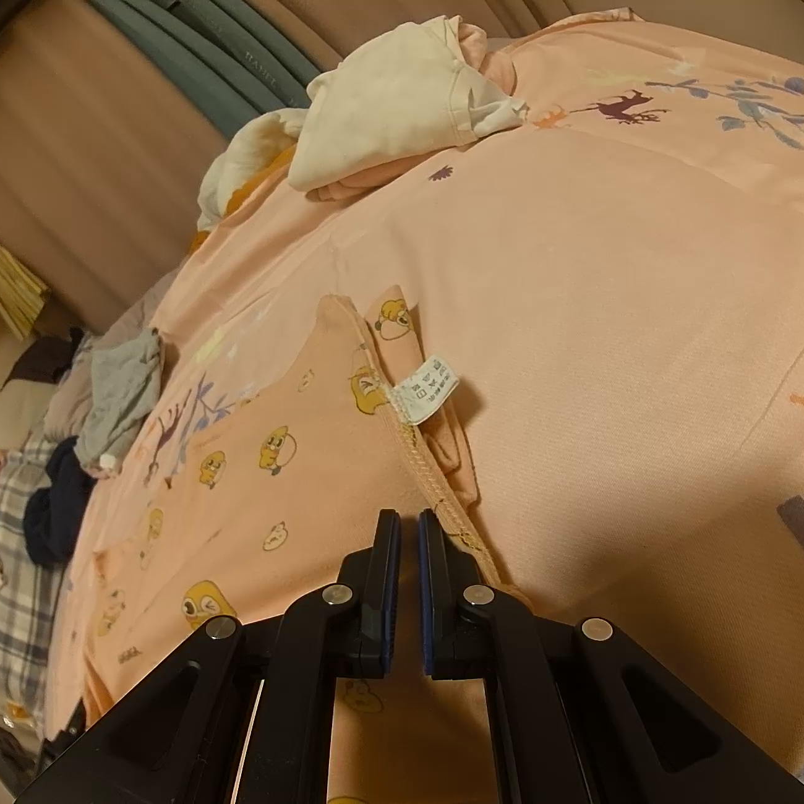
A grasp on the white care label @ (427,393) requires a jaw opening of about 24 mm.
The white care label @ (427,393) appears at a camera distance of 134 mm.
